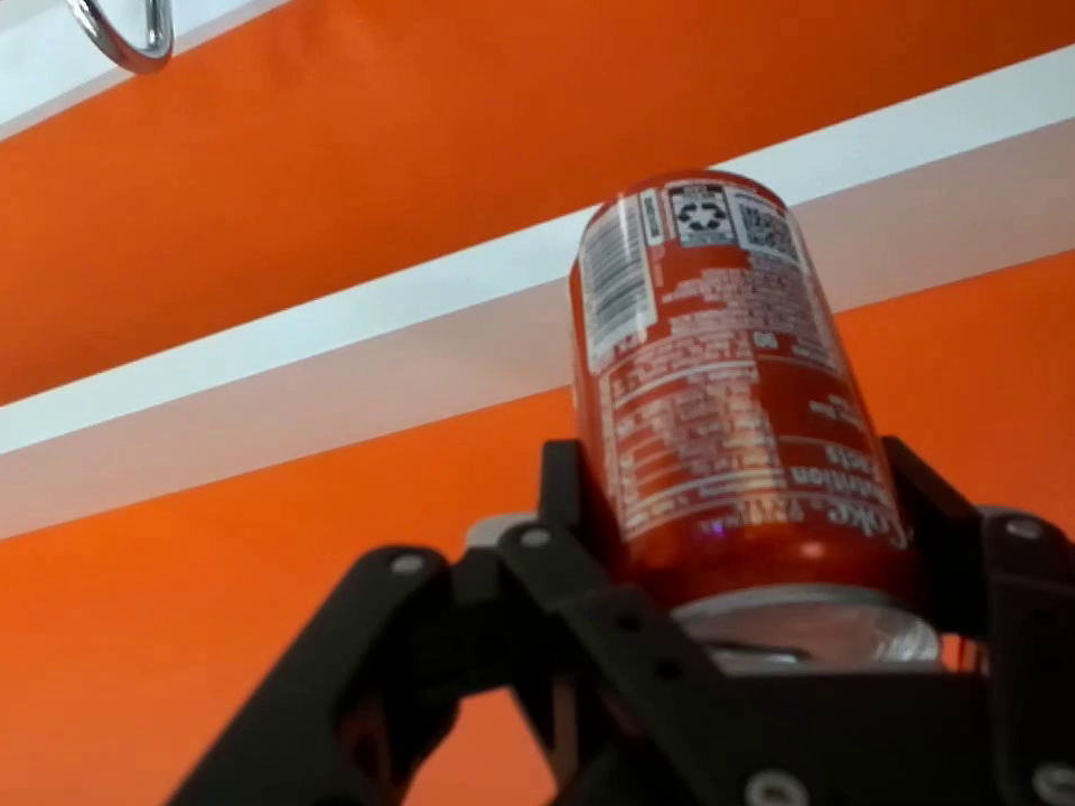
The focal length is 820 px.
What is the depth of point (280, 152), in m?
0.684
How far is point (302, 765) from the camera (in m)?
0.082
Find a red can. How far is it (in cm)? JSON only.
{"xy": [757, 533], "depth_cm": 11.9}
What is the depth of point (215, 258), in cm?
69.5
